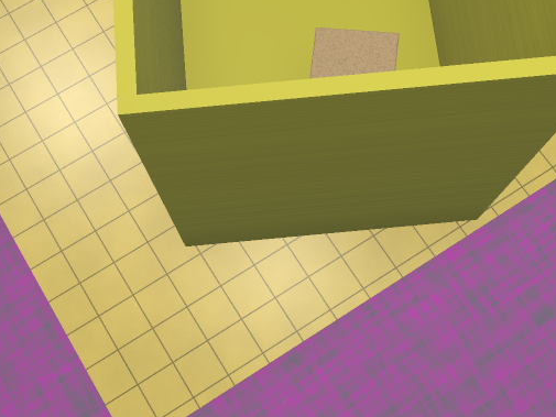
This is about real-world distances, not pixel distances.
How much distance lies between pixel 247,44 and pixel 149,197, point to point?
About 13.5 cm.

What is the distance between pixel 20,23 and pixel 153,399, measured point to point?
I get 29.7 cm.

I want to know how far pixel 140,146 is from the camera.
The camera is 33.4 cm from pixel 140,146.

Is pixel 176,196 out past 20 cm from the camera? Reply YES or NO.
YES

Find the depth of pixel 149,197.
Around 52.1 cm.

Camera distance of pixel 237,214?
Roughly 44.8 cm.

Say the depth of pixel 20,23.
I'd estimate 56.2 cm.

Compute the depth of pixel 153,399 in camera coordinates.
The camera is 48.1 cm from pixel 153,399.

